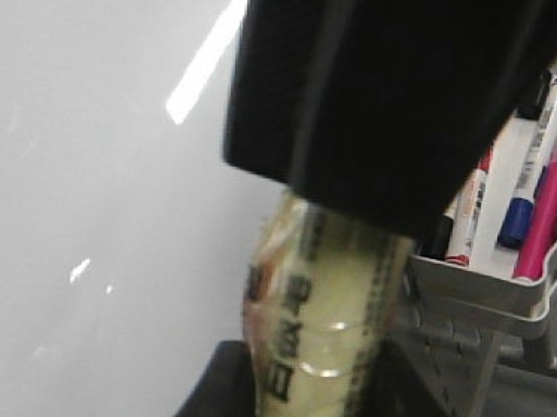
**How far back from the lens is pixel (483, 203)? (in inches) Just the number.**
18.3

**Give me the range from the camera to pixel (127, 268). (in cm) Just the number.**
23.6

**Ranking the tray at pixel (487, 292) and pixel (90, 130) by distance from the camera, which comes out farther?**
tray at pixel (487, 292)

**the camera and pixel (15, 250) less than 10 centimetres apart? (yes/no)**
No

